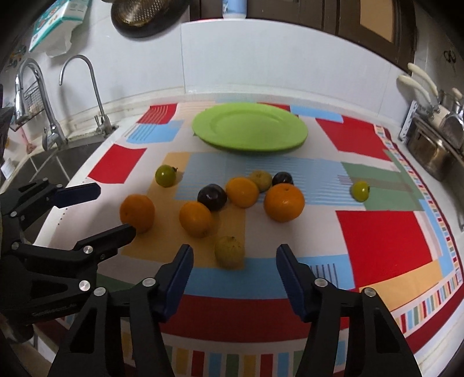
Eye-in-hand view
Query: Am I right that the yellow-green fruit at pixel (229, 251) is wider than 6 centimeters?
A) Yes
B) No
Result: B)
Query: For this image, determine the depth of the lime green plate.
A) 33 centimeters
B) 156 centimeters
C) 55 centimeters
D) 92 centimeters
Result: A)
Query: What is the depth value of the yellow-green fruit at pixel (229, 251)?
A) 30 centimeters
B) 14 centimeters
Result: B)
